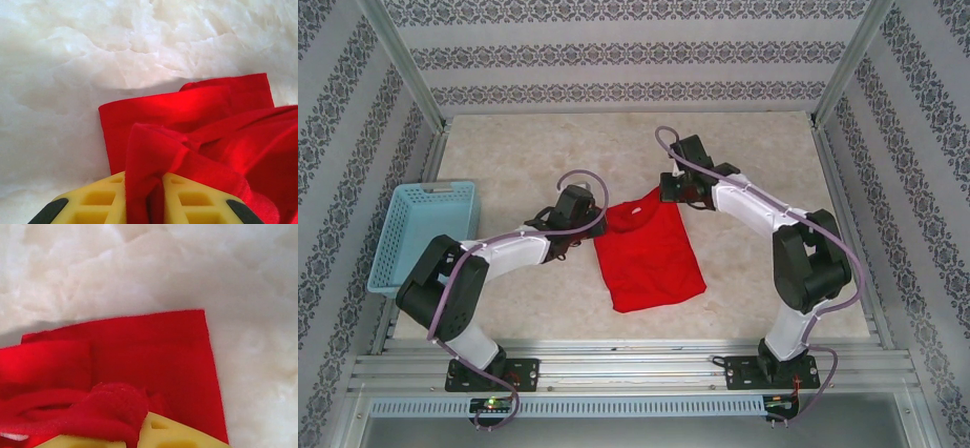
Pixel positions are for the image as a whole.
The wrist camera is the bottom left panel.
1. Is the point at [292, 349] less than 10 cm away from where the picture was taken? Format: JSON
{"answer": false}
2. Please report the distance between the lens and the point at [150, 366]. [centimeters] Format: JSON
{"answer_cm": 18.9}
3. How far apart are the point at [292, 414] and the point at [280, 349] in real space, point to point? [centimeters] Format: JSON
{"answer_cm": 3.9}
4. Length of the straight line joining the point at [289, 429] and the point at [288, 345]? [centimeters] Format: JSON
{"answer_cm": 5.1}
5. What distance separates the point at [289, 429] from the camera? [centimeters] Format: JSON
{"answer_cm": 17.9}
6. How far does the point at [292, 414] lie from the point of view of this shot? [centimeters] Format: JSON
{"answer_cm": 17.9}
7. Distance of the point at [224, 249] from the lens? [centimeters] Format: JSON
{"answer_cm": 19.1}
